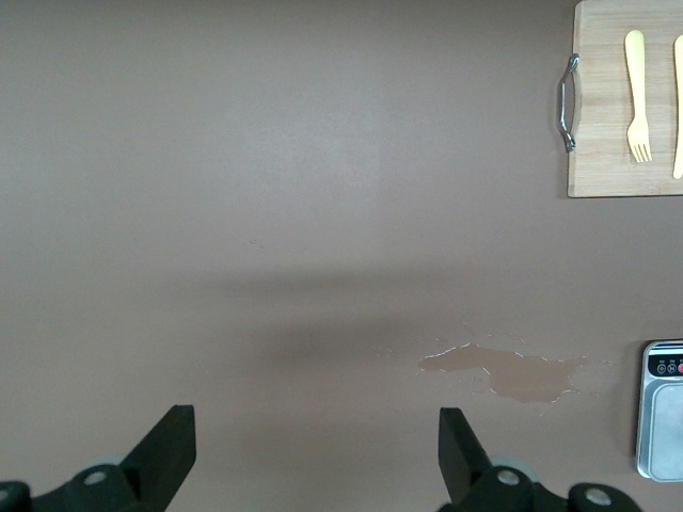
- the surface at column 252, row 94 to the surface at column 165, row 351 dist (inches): 14.0
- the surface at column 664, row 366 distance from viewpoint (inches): 22.2
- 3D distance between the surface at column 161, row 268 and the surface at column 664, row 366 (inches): 27.3
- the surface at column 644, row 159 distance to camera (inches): 20.9
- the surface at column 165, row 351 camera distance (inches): 21.9
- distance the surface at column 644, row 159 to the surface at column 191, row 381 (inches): 26.3
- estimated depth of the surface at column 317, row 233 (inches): 21.3
